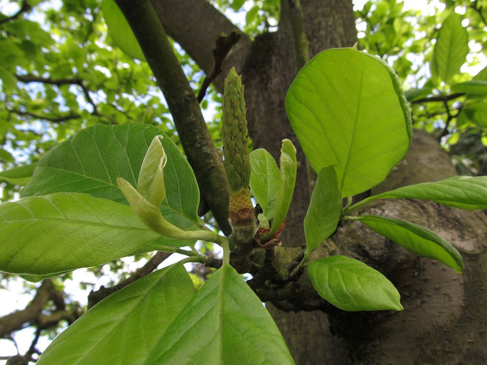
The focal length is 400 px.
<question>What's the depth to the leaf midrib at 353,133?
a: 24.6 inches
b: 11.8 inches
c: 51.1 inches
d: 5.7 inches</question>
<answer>d</answer>
